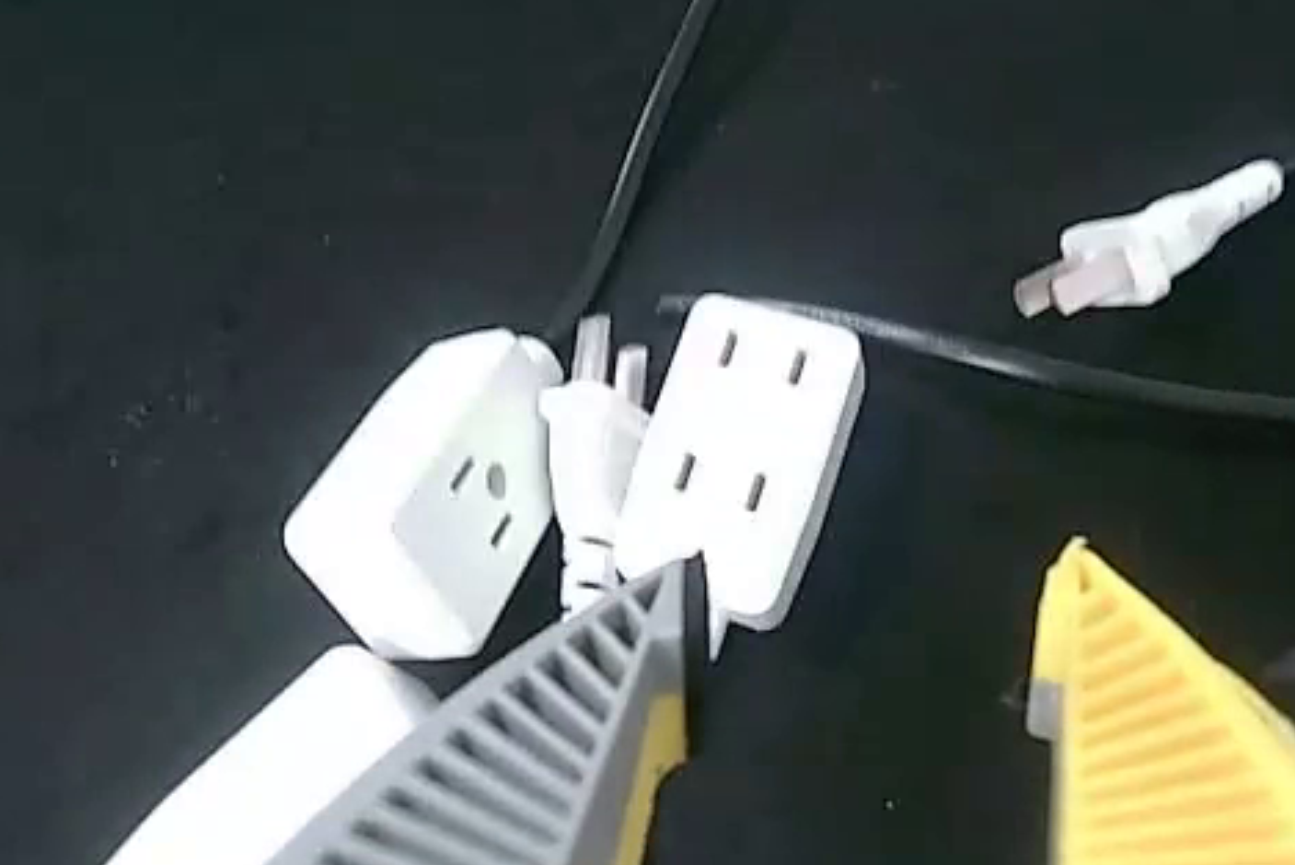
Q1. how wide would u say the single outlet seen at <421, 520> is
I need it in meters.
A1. 0.033 meters.

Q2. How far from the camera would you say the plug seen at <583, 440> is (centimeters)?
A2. 20.4 centimeters.

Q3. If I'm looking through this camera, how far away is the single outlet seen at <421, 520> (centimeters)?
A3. 18.3 centimeters.

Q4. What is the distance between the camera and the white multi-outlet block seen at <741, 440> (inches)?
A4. 7.9 inches.

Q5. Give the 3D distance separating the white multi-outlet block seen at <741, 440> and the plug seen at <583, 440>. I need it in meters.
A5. 0.026 meters.

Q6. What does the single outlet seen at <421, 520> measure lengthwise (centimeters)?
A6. 5.6 centimeters.

